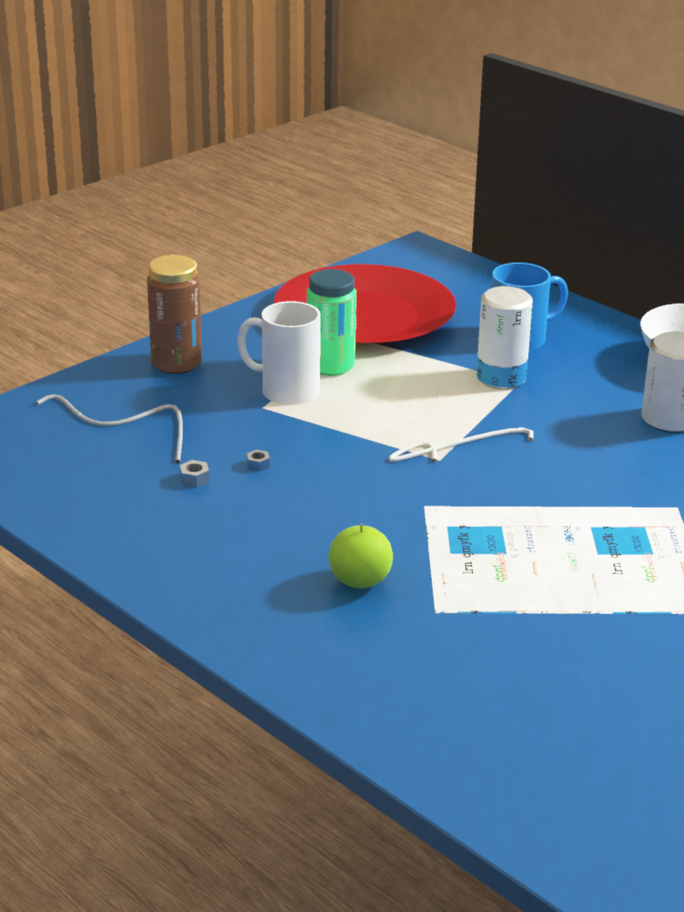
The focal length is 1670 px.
Which one's further back, the can at (504, 337) or the surface at (353, 582)? Tell me briefly.
The can at (504, 337) lies farther out.

Which one's further back, the surface at (255, 835) or the surface at (137, 303)? Tell me briefly.
The surface at (137, 303) lies farther out.

Which one's further back, the surface at (319, 259) or the jar at (175, 313)? Tell me briefly.
The surface at (319, 259) lies farther out.

Which one's further back, the surface at (276, 389) or the surface at (15, 640)? Tell me briefly.
The surface at (15, 640) lies farther out.

What distance is the plate at (386, 301) from the camera at (m)? Tell me briefly.
Depth: 2.42m.

Compute the depth of the surface at (325, 297) in camera coordinates. (in m) Tell me briefly.
Somewhere near 2.17m.

